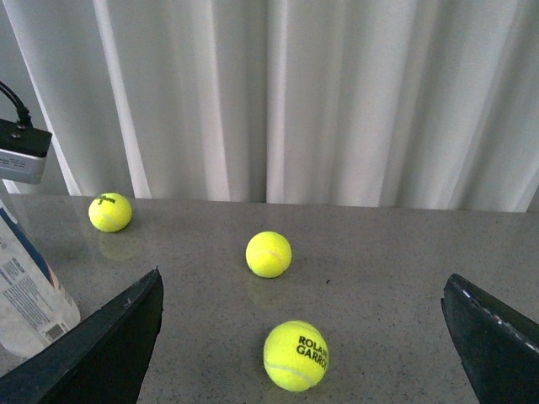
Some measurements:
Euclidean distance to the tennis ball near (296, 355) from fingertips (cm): 25.9
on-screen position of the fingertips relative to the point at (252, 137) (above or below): below
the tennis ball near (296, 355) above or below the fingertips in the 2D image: below
